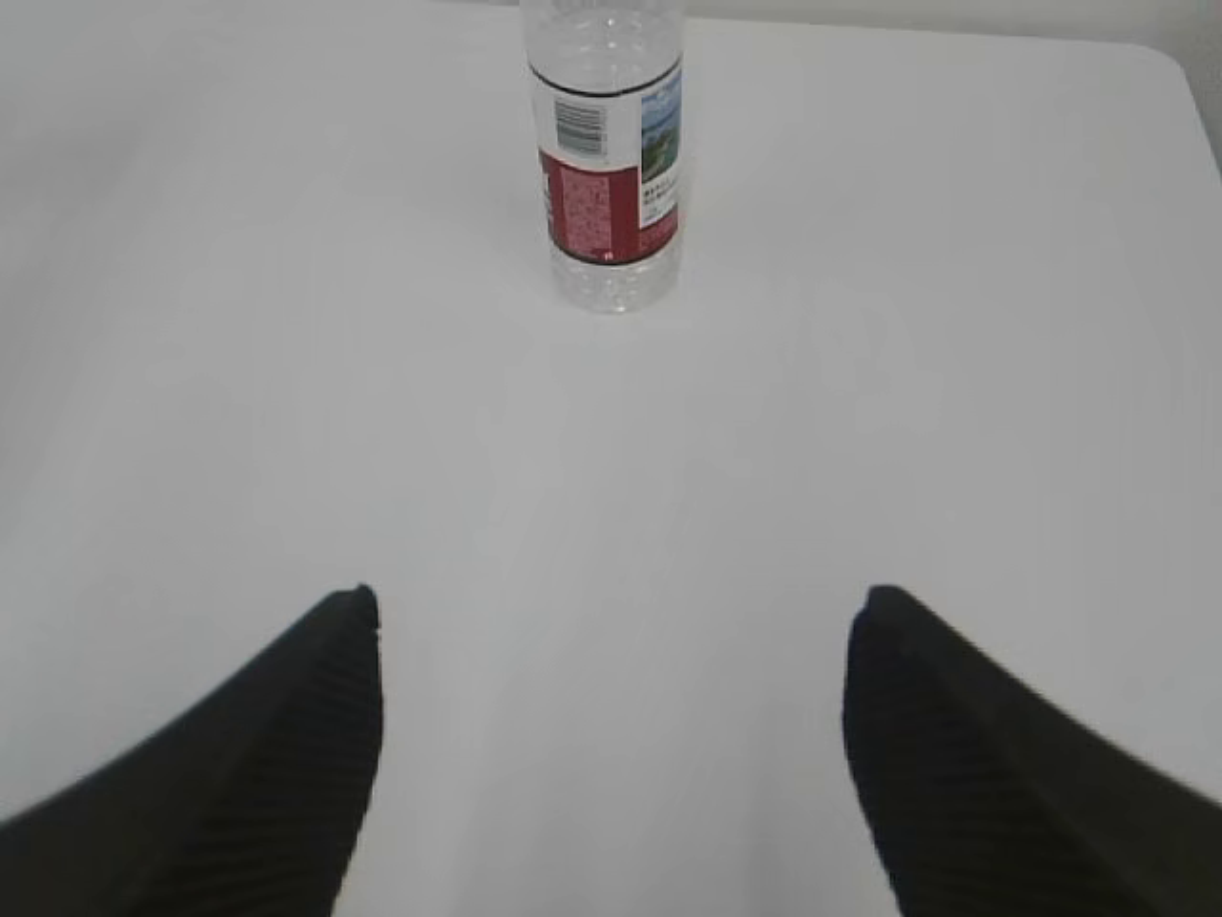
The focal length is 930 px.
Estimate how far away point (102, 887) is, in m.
0.06
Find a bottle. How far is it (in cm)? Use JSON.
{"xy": [604, 58], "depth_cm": 33.2}
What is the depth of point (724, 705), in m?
0.31
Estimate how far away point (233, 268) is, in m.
0.45
